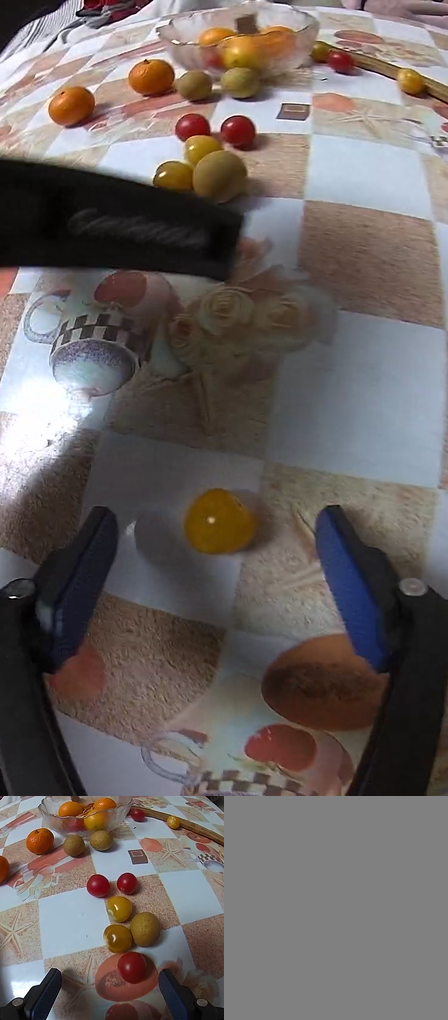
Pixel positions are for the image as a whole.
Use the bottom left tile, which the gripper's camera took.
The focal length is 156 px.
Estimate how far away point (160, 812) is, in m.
0.204
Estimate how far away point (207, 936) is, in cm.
13.8
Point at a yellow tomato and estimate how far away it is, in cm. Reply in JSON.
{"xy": [173, 822], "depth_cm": 18.6}
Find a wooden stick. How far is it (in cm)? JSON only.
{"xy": [222, 839], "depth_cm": 18.8}
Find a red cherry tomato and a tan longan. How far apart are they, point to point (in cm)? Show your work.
Red cherry tomato: pixel (131, 967), depth ≈ 11.1 cm
Tan longan: pixel (145, 928), depth ≈ 11.6 cm
Offset across the image ≈ 3.0 cm
Depth offset = 11.6 - 11.1 = 0.5 cm
Distance = √(offset across the image² + depth offset²) = √(3.0² + 0.5²) = 3.0 cm
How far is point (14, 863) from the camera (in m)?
0.172
